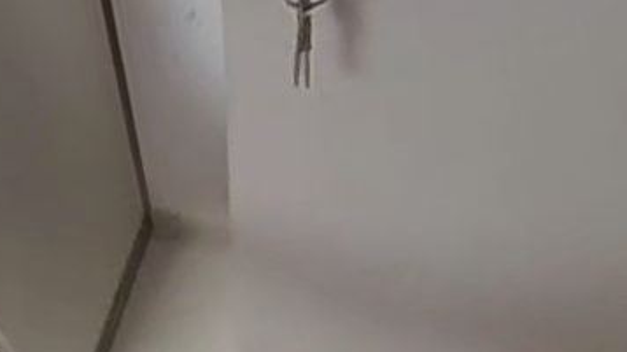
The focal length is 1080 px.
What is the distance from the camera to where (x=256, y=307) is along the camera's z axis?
130.7 cm

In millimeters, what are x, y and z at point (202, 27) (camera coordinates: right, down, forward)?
(-107, -143, 1049)

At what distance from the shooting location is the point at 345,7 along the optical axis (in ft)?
1.894

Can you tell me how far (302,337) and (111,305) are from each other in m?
0.235

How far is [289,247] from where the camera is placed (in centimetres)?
124.0

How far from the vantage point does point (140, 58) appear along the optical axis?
1.119 meters

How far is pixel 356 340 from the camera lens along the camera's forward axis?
129.3 cm

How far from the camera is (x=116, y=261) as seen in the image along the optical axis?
1.282m

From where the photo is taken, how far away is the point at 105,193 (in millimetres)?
1166

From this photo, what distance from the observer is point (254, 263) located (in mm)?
1282

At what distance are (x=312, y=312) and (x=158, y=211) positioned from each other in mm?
223

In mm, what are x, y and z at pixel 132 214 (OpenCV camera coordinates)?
(-214, 45, 1272)

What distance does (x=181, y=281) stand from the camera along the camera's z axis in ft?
4.302

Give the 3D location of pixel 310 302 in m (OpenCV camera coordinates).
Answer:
(-0.003, 0.149, 1.275)
